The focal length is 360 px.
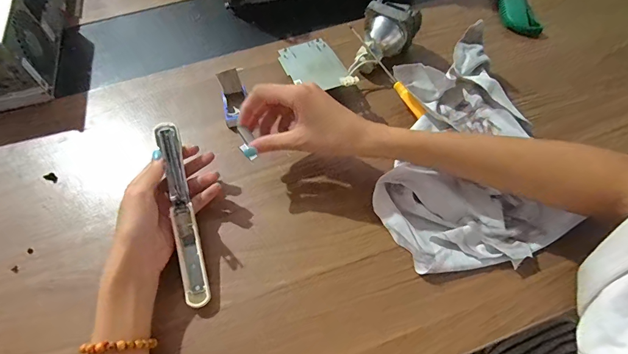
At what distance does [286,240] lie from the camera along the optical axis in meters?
0.349

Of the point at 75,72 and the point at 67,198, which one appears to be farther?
the point at 75,72

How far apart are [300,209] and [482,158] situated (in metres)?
0.174

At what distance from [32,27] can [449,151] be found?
51.7 cm

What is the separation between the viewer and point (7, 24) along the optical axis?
1.320 ft

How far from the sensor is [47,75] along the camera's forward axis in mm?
464

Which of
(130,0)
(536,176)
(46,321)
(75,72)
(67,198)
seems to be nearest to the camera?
(536,176)

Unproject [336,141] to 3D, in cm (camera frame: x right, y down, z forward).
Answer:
(2.0, -3.1, 31.7)

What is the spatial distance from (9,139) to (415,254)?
0.475 metres

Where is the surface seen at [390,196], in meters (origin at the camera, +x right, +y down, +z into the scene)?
(0.076, 0.020, 0.355)

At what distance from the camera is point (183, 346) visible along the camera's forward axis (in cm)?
30.3

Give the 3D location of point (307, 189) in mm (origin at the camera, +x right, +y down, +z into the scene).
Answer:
(-7, 13, 375)

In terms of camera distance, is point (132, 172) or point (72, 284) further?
point (132, 172)

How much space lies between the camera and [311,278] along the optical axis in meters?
0.330

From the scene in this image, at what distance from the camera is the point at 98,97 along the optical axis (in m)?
0.450

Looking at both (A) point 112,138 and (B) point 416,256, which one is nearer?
(B) point 416,256

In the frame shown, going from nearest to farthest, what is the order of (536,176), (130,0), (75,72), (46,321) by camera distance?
(536,176)
(46,321)
(75,72)
(130,0)

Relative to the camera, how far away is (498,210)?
334 mm

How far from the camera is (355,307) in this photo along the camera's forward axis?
1.046 ft

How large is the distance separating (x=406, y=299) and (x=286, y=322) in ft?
0.349

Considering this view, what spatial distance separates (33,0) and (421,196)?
0.538 metres

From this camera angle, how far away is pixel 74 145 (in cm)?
41.3

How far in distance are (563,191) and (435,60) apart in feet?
0.819
